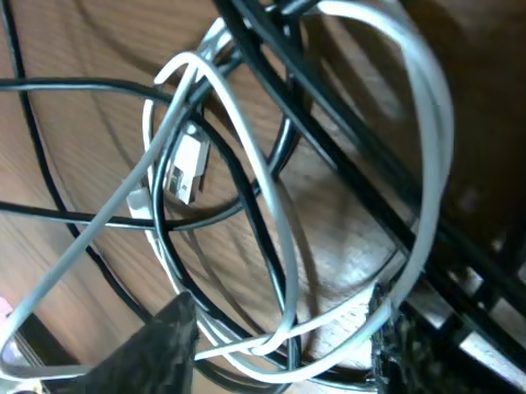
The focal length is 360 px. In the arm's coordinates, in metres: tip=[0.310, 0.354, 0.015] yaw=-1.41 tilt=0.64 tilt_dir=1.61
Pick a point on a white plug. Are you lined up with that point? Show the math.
White plug: at (185, 169)
Spot straight below the gripper: (320, 283)
Error right in the image ≈ -0.054 m
Error up in the image ≈ 0.030 m
Image right, in the arm's axes = (cos(yaw), sin(yaw)) = (cos(-1.41), sin(-1.41)) = (0.160, -0.987)
Image up, in the arm's axes = (-sin(yaw), cos(yaw)) = (0.987, 0.160)
Move = error right × image right + error up × image up = -0.054 × (0.160, -0.987) + 0.030 × (0.987, 0.160) = (0.021, 0.058) m
New position = tip + move = (0.310, 0.354) + (0.021, 0.058) = (0.331, 0.412) m
Length of the move = √(0.021² + 0.058²) = 0.062 m
Lined up (within 0.02 m)? 0.062 ≥ 0.02, so no
